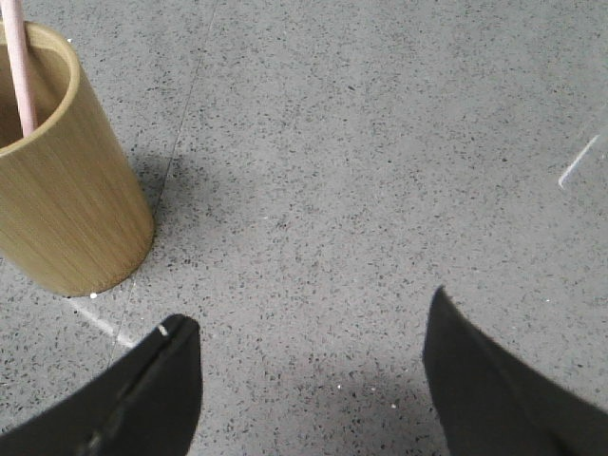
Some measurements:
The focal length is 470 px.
distance left right from fingers to the pink chopstick (cm)? Return JSON. Positive means left.
=> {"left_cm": 13.0}
Robot, how far forward along the approach axis is the pink chopstick from your fingertips (cm)? Return JSON.
=> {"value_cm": 12.1}
Quick one: in the hand's frame, is the pink chopstick up or down from the tool line, and how far (cm)? Return JSON. Use signs: + is down.
=> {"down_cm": -5.6}
